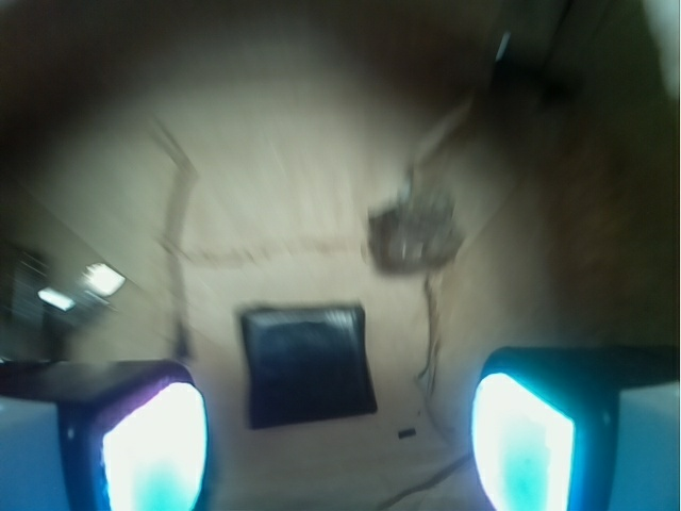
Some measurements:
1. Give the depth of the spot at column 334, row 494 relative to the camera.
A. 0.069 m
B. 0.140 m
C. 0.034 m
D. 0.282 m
B. 0.140 m
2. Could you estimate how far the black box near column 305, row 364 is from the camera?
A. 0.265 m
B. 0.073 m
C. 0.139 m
C. 0.139 m
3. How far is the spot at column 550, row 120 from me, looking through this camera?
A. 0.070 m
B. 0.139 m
B. 0.139 m
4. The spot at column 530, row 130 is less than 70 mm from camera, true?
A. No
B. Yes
A. No
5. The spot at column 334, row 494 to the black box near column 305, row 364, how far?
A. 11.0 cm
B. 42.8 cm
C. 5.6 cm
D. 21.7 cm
C. 5.6 cm
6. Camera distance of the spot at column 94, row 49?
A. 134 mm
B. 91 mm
A. 134 mm
